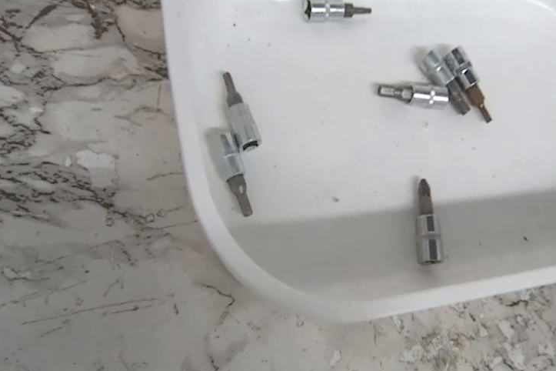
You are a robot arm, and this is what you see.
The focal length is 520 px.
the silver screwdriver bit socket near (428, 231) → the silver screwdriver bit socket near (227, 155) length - 3.8 in
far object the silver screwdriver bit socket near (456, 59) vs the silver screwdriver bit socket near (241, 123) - the silver screwdriver bit socket near (456, 59)
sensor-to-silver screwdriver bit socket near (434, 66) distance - 10.1 in
